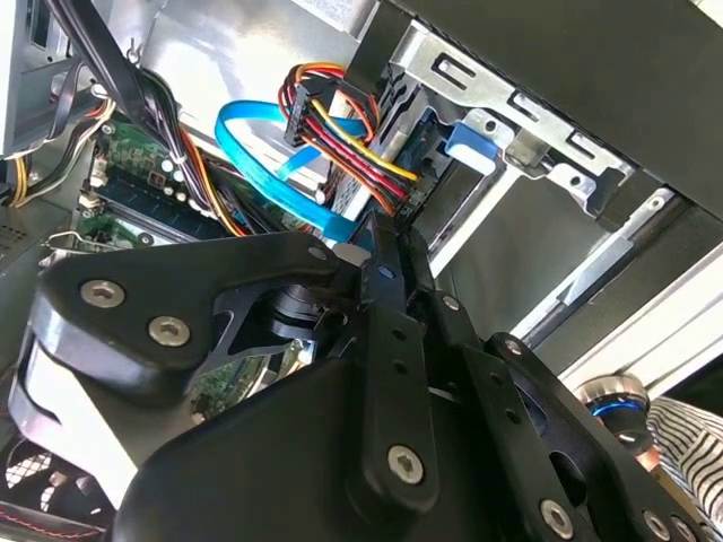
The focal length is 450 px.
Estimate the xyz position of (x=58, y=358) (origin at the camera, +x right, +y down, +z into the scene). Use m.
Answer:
(-0.047, 0.014, 0.069)

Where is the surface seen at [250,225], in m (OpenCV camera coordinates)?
(-0.067, -0.026, 0.273)

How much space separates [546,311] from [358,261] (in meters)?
0.086

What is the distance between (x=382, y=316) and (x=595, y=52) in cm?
8.8

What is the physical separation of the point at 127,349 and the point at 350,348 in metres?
0.044

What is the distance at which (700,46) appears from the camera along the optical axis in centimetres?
11.3

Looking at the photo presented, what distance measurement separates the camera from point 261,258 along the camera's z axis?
103 millimetres

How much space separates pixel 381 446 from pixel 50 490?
35.5 cm

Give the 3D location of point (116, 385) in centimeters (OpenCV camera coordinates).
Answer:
(-3.7, 1.8, 6.8)

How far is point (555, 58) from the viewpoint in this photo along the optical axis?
4.54 inches

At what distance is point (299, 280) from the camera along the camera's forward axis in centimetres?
10.8

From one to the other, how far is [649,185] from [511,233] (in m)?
0.117

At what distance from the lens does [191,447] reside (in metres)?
0.061

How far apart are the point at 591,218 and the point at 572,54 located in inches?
2.94

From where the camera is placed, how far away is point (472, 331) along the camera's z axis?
0.401 feet

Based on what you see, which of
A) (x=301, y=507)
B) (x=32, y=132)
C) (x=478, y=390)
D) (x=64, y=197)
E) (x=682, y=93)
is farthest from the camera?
(x=64, y=197)

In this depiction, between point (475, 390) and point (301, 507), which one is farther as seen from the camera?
point (475, 390)

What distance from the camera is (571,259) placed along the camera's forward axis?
0.174m

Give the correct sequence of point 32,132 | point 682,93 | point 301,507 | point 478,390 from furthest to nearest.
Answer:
point 32,132, point 682,93, point 478,390, point 301,507

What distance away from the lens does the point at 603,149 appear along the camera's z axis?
0.438 feet

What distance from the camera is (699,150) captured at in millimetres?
127

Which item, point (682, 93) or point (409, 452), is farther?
point (682, 93)

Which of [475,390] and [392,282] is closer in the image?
[475,390]
